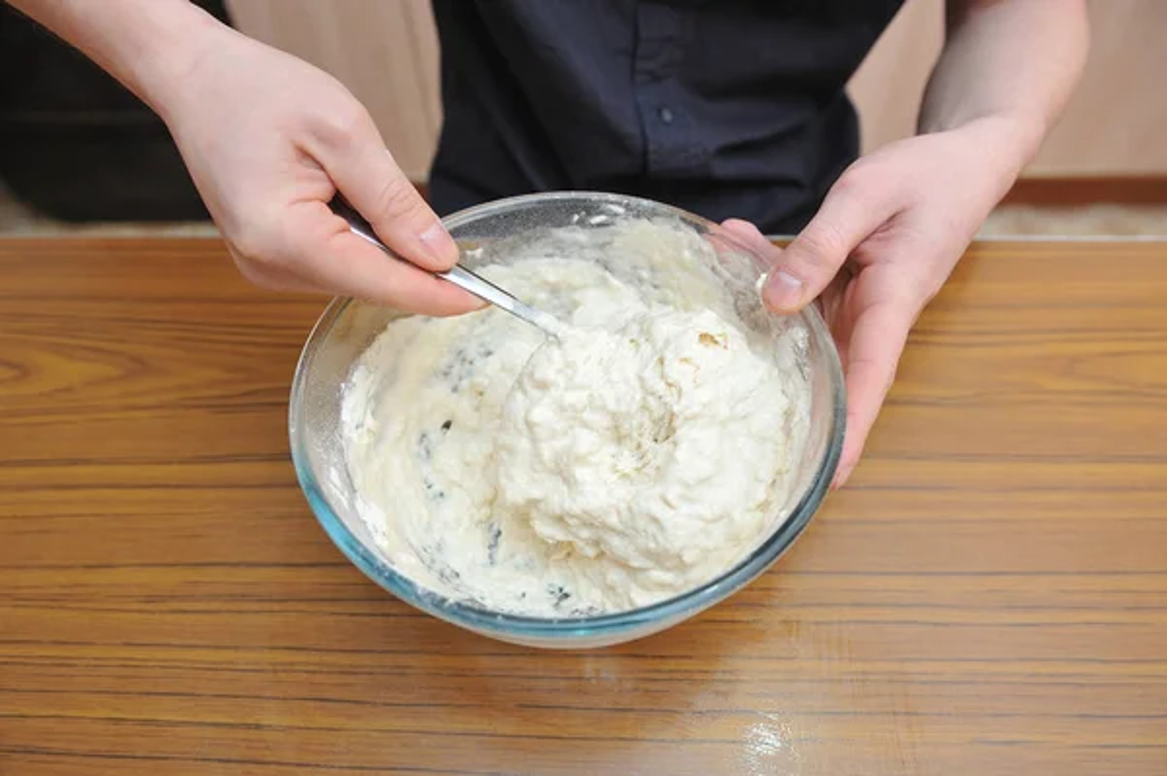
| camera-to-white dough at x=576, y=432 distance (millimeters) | 588 |
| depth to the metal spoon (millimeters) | 588 |
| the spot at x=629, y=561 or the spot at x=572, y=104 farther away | spot at x=572, y=104 |
